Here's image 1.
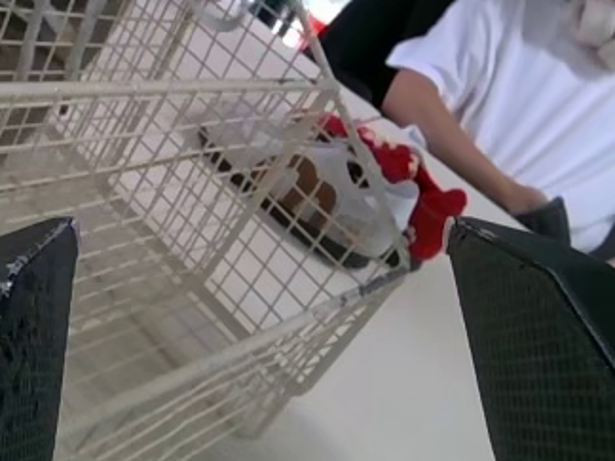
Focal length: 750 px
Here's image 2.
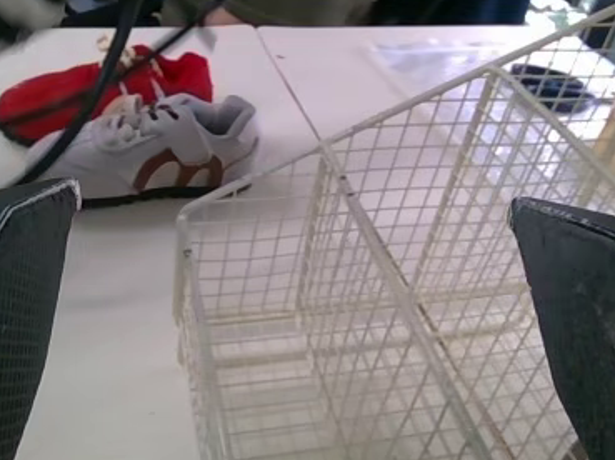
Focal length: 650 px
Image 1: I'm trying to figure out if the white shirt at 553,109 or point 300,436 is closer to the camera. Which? point 300,436
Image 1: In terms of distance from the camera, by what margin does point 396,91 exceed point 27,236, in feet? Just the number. 4
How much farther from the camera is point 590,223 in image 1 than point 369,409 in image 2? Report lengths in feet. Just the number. 3
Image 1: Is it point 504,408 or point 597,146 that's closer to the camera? point 504,408
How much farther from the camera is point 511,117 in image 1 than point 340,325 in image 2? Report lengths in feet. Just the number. 3
